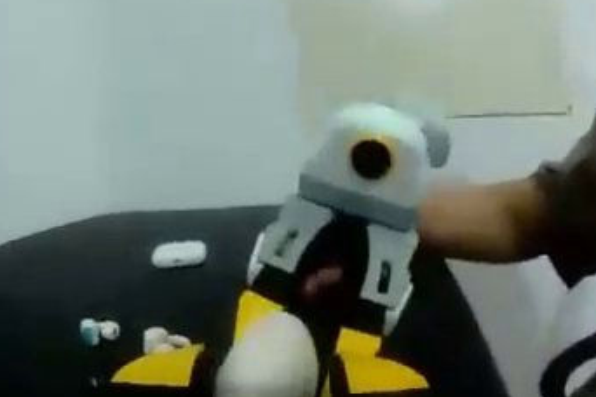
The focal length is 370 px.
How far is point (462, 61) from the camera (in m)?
0.60
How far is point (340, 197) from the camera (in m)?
0.22
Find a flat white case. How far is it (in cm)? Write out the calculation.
Pixel: (178, 255)
Endpoints: (150, 256), (206, 252)
Span in pixels = √((206 − 150)² + (256 − 252)²) = 56 px
True span ≈ 6.0 cm
Depth = focal length × true span / span in pixels = 370 × 6.0 / 56 = 39.6 cm
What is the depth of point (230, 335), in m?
0.22
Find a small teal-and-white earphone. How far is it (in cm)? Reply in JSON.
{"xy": [98, 329], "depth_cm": 21.3}
